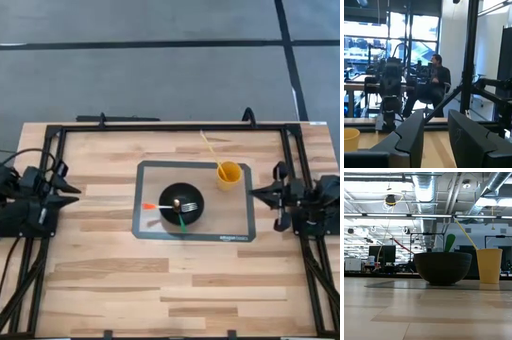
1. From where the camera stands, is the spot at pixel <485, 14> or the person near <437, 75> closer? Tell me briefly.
The person near <437, 75> is closer.
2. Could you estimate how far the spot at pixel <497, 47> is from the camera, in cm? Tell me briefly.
Depth: 379 cm.
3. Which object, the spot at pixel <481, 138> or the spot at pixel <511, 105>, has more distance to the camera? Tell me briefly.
Probably the spot at pixel <511, 105>.
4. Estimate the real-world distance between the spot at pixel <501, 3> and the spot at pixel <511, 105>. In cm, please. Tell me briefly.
roughly 339 cm
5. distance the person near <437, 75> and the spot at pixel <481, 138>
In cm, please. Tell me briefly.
It's about 309 cm.
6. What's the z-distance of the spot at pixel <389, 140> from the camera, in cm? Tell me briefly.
That's 7 cm.
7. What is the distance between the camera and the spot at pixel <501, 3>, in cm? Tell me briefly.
360 cm from the camera.
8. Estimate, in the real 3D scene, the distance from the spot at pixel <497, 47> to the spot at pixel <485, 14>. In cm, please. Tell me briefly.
The distance is about 84 cm.
